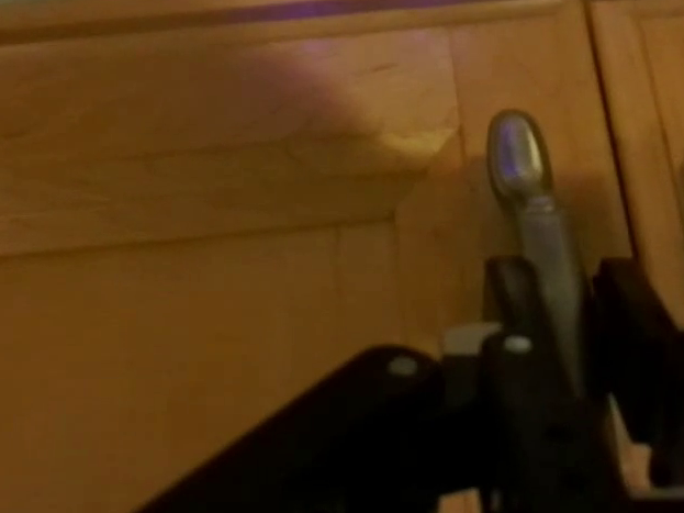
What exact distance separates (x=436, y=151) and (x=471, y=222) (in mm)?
22

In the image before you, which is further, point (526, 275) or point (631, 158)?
point (631, 158)

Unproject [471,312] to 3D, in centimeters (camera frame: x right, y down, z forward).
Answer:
(3.1, 1.3, 19.1)

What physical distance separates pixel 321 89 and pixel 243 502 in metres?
0.140

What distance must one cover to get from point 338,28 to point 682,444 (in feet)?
0.488

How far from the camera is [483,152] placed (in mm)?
202

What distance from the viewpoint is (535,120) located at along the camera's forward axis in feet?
0.664

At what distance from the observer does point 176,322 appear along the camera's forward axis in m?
0.203

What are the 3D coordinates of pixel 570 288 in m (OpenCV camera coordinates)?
(0.048, 0.007, 0.166)

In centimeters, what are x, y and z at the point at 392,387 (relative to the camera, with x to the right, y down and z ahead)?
(0.7, 1.9, 11.5)

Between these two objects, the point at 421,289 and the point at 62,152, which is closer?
the point at 421,289

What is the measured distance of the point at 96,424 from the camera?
7.79 inches

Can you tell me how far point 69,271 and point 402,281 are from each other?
0.274 feet

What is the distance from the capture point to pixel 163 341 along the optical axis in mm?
202

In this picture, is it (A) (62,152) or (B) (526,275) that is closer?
(B) (526,275)

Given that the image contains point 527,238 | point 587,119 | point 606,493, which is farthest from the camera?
point 587,119

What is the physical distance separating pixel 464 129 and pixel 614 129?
38 mm

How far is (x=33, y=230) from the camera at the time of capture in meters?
0.212

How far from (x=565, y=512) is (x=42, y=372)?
6.10 inches

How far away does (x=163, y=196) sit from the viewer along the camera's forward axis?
8.26 inches

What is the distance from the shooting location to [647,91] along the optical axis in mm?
200

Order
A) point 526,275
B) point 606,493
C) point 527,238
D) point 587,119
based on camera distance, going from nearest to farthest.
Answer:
point 606,493, point 526,275, point 527,238, point 587,119

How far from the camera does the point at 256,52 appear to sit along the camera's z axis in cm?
21.9
